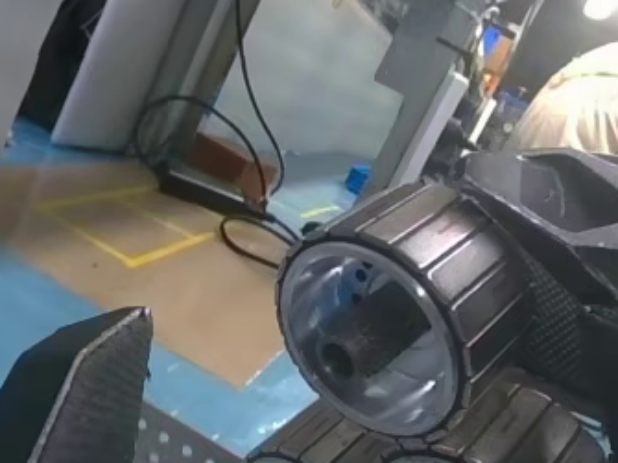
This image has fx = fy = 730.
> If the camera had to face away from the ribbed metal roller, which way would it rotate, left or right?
left
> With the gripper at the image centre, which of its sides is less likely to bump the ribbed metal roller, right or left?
left
